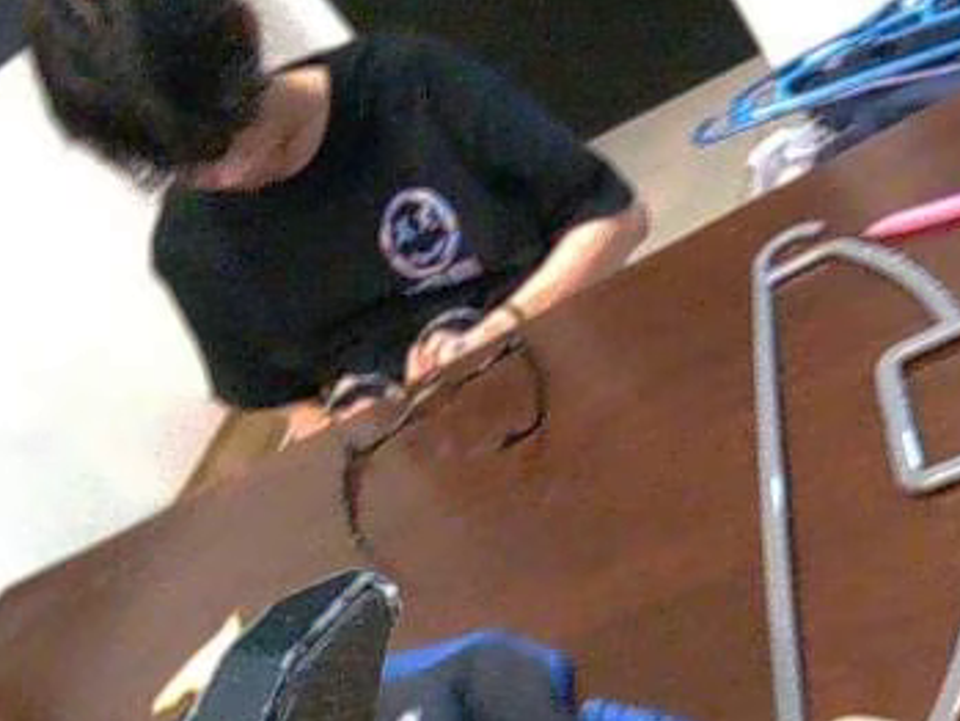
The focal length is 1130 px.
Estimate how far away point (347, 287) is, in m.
1.05
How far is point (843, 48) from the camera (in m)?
0.81
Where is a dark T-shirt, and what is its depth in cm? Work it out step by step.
Location: (438, 185)
Endpoints: (197, 334), (522, 94)
Size in the image = sqrt((522 - 197)^2 + (334 - 94)^2) = 404 px
Real size ≈ 39.4 cm
Distance = focal length * real size / size in the image = 1130 * 39.4 / 404 = 110.2 cm
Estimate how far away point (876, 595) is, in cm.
36.2
